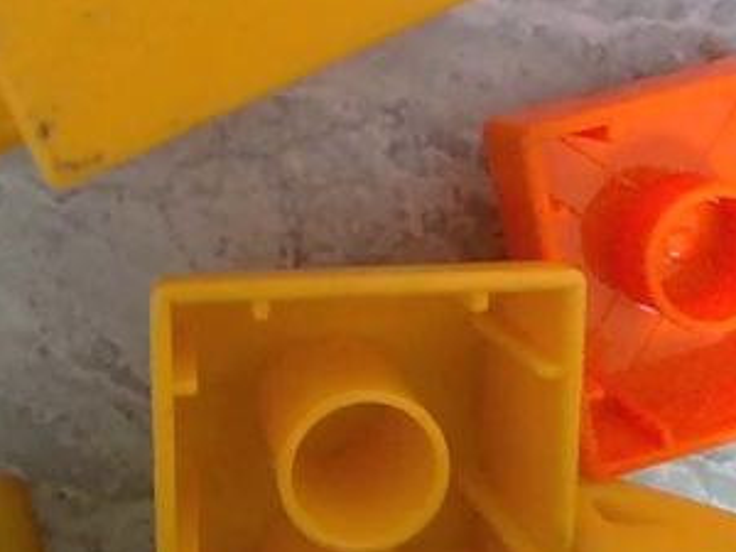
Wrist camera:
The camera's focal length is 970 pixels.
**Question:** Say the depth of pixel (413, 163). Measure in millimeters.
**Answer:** Around 92mm.

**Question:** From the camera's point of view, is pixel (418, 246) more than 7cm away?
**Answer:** Yes.

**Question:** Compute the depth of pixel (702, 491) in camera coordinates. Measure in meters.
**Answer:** Around 0.108m.

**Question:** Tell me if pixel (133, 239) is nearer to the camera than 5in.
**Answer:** Yes.

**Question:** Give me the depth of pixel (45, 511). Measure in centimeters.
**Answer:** Around 9.2cm.

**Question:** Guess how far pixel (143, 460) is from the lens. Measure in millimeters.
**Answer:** Around 93mm.

